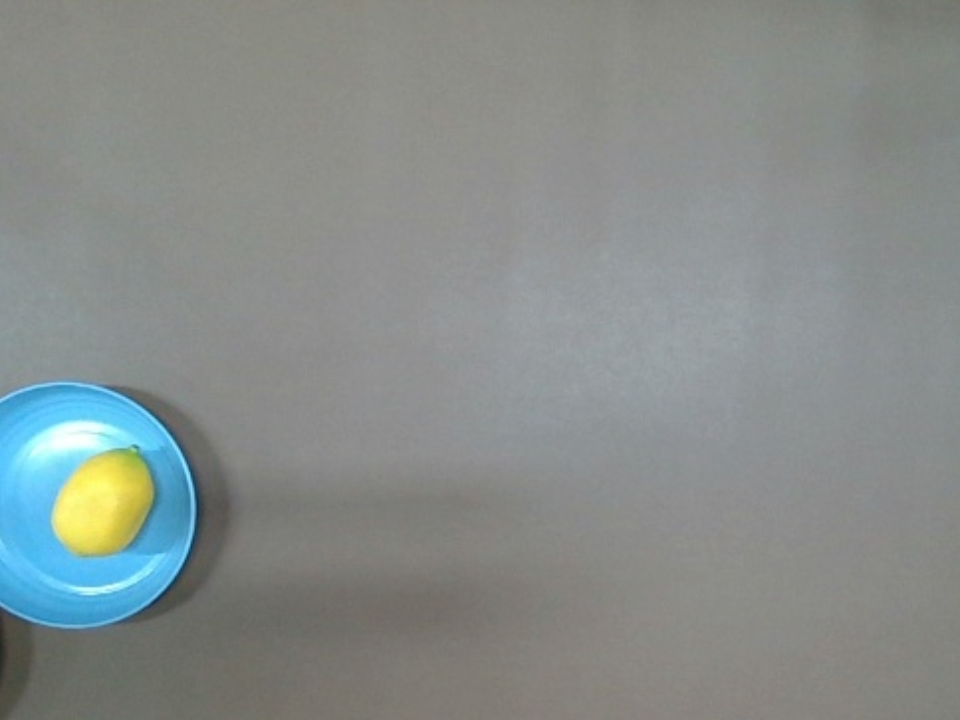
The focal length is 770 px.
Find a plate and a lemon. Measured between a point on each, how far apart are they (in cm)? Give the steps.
Plate: at (16, 455), depth ≈ 61.8 cm
Lemon: at (100, 510), depth ≈ 57.6 cm
Offset across the image ≈ 10.2 cm
Depth offset = 61.8 − 57.6 = 4.2 cm
Straight-line distance = √(offset across the image² + depth offset²) = √(10.2² + 4.2²) = 11.0 cm
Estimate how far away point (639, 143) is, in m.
0.63
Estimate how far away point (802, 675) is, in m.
0.66
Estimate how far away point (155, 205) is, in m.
0.62
